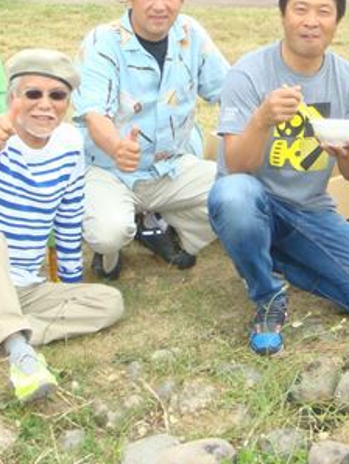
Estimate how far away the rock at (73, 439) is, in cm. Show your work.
Endpoints: (58, 439), (85, 439)
Real size ≈ 8.2 cm
Apparent size = 85 - 58 = 27 px
Focal length ≈ 960 px
Distance = focal length · real size / apparent size = 960 · 8.2 / 27 = 291.6 cm
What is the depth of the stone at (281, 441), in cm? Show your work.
Endpoints: (259, 442), (308, 442)
Real size ≈ 14.1 cm
Apparent size = 308 - 259 = 49 px
Distance = focal length · real size / apparent size = 960 · 14.1 / 49 = 276.2 cm
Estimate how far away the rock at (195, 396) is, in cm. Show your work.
Endpoints: (172, 397), (214, 396)
Real size ≈ 13.5 cm
Apparent size = √((214 - 172)² + (397 - 396)²) = 42 px
Distance = focal length · real size / apparent size = 960 · 13.5 / 42 = 308.6 cm
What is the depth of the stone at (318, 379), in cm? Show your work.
Endpoints: (291, 385), (337, 385)
Real size ≈ 14.2 cm
Apparent size = 337 - 291 = 46 px
Distance = focal length · real size / apparent size = 960 · 14.2 / 46 = 296.3 cm
